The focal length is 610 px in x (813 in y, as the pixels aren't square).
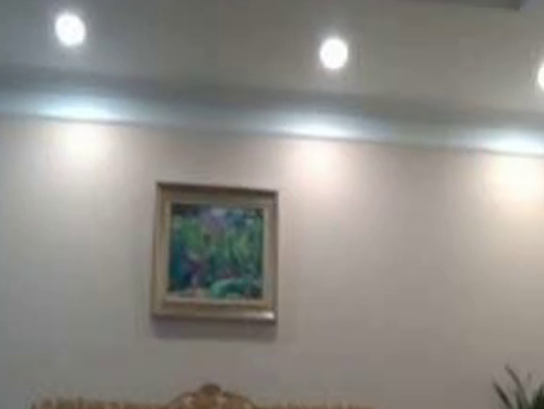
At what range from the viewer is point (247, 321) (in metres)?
3.81

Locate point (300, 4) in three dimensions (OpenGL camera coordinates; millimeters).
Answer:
(157, 810, -3415)

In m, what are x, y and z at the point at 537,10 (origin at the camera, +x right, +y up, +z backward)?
(1.476, 0.802, -3.426)

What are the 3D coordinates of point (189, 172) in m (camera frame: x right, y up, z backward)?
(-0.536, 0.149, -3.991)

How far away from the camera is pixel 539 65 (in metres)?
3.85

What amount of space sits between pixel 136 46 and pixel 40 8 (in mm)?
558

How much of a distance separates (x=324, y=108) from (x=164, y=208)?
1193mm

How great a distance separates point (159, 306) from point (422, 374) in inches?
67.73

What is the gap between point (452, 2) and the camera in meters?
3.35

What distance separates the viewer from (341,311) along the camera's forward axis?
3.90m

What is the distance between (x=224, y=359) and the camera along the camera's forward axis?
12.264 feet

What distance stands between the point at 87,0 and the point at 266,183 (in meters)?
1.36

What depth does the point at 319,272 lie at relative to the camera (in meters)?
3.94

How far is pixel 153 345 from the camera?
3702 millimetres

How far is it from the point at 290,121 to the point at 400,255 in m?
1.00

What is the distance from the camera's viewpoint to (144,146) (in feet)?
13.12

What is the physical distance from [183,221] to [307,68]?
1.08 meters

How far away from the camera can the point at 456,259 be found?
13.357 feet
